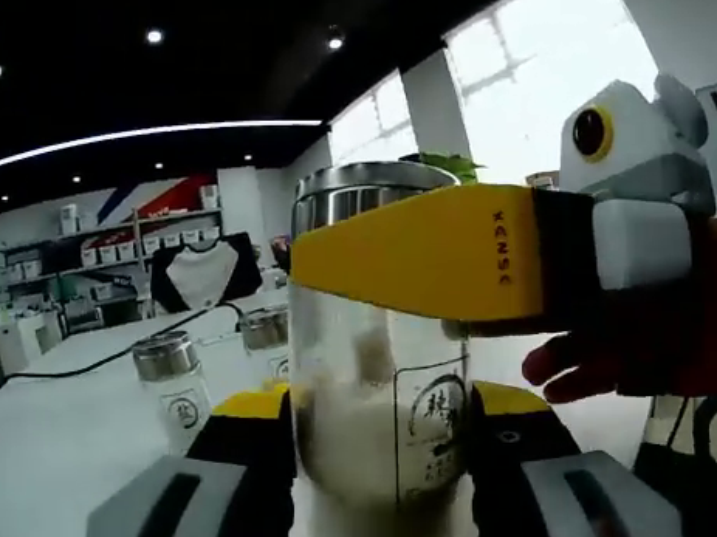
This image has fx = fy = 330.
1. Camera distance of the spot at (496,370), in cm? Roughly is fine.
24
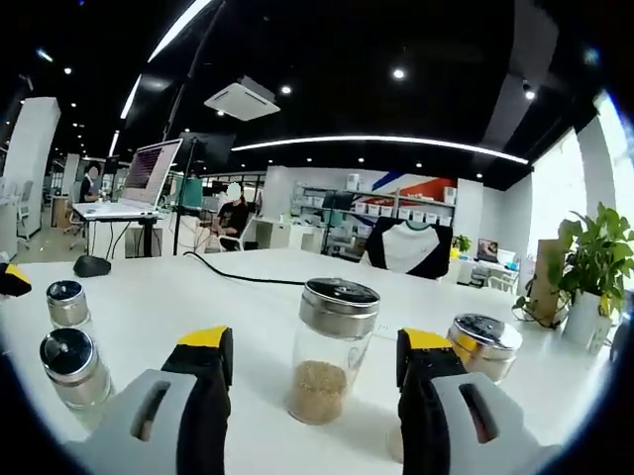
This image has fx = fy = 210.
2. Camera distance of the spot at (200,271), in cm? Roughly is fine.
46
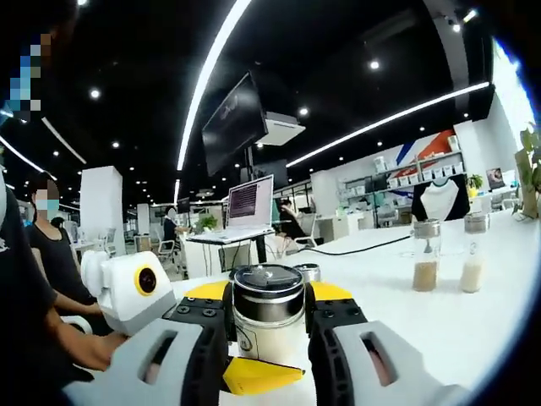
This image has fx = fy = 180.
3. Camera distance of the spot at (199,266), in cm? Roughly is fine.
189
